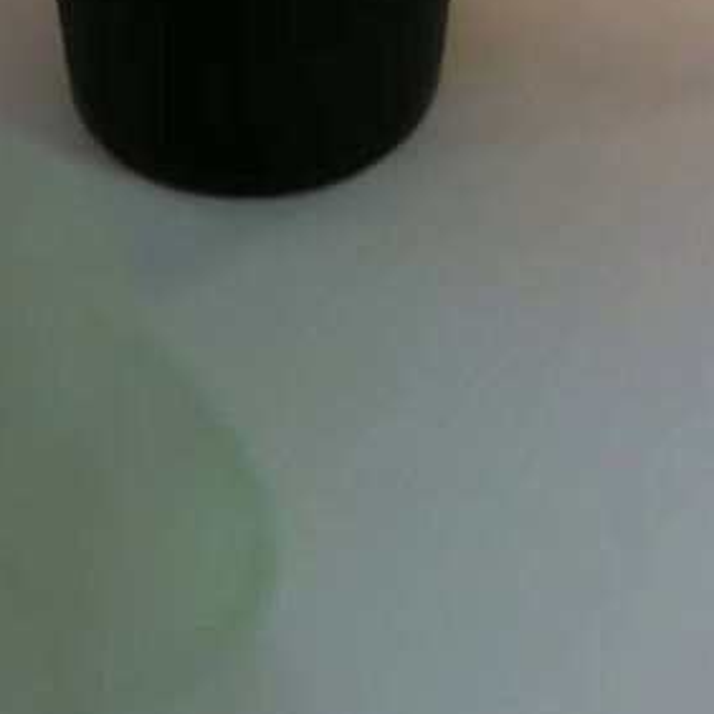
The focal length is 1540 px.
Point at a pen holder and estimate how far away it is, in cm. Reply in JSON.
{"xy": [246, 31], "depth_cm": 28.1}
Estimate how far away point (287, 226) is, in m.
0.311
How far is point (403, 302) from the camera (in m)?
0.299
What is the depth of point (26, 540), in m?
0.256
